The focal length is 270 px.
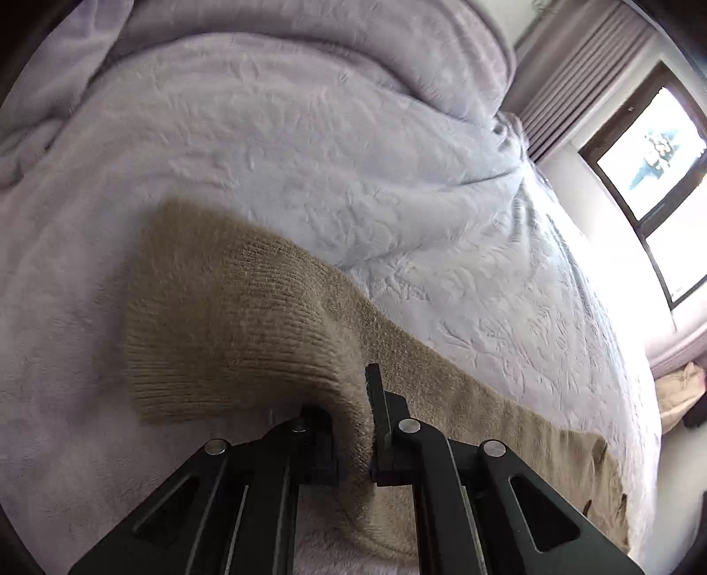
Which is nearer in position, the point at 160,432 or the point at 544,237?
the point at 160,432

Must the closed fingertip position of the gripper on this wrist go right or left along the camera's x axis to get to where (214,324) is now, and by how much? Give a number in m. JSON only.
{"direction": "left", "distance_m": 0.045}

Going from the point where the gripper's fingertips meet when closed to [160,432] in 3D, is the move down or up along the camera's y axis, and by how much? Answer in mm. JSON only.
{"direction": "down", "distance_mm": 19}

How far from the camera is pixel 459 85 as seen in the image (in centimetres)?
29.0

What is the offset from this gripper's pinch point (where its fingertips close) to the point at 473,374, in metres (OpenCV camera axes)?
(0.077, 0.012, 0.031)

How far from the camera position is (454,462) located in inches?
2.38

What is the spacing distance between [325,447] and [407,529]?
0.277ft

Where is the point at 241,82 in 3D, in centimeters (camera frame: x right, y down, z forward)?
(-6.7, -13.0, 11.2)

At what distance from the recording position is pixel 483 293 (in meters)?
0.215

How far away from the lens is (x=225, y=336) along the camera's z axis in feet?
0.259

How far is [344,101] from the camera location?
0.531ft

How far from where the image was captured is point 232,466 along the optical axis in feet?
0.201

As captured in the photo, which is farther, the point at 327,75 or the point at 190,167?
the point at 327,75

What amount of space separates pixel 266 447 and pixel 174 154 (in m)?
0.127

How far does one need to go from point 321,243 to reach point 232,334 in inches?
3.15

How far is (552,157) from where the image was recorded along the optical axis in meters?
1.207

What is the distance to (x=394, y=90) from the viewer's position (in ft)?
0.724

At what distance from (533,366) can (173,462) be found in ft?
0.880

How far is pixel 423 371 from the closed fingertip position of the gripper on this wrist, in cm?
4.0

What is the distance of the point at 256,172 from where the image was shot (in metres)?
0.115

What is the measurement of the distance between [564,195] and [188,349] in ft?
6.343

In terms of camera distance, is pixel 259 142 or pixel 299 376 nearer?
pixel 299 376

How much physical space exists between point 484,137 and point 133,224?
0.544 meters

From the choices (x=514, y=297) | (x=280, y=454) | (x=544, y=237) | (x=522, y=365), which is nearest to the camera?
(x=280, y=454)

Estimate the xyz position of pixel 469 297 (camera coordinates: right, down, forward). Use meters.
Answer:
(0.089, -0.004, 0.200)

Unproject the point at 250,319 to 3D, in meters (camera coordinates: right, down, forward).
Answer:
(-0.032, 0.005, 0.081)

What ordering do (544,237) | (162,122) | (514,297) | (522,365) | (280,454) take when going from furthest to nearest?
(544,237) → (514,297) → (522,365) → (162,122) → (280,454)
